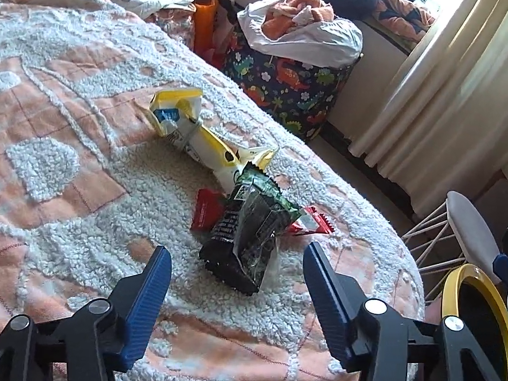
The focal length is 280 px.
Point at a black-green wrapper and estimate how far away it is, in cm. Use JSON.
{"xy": [250, 235], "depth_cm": 17.0}
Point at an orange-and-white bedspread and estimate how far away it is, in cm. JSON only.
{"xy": [4, 177], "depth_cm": 13.7}
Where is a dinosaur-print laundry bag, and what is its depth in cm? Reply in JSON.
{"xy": [289, 85], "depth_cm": 99.4}
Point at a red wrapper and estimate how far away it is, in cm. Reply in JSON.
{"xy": [207, 209], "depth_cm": 18.8}
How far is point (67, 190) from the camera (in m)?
0.157
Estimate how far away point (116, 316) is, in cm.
7.2
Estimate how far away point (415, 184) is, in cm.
121.0
